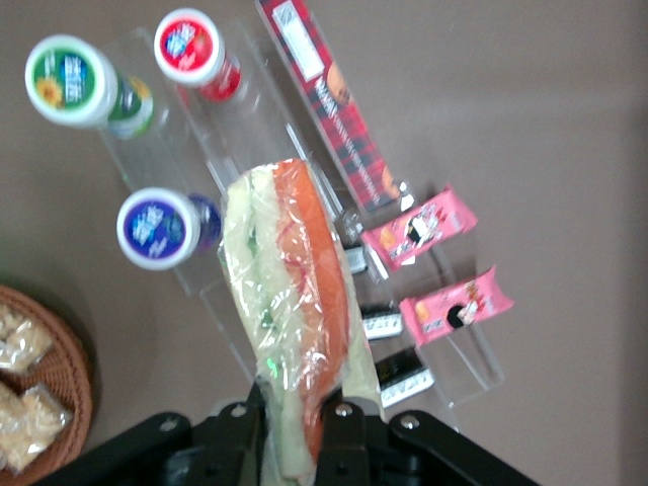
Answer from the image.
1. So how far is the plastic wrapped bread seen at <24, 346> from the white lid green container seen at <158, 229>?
approx 340 mm
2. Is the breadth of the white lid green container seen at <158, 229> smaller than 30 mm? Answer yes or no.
No.
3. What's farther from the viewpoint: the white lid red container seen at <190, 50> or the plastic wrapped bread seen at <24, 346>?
Probably the plastic wrapped bread.
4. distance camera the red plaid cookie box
The red plaid cookie box sits about 385 mm away.
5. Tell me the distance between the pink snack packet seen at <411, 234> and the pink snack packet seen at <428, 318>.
Close to 101 mm.
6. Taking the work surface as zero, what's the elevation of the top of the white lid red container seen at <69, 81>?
Its top is 232 mm up.
